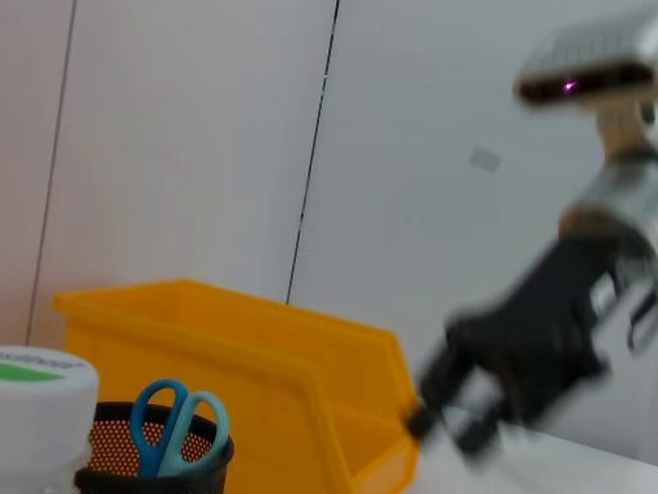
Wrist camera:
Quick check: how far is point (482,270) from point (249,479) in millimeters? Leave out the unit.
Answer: 458
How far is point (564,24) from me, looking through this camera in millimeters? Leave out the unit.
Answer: 803
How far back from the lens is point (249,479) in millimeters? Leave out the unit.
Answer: 455
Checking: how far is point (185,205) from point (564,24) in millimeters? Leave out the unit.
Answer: 424
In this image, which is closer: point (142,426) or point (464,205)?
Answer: point (142,426)
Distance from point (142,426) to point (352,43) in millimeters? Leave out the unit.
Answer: 613
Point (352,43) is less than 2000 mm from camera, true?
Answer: yep
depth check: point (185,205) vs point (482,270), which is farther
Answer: point (482,270)
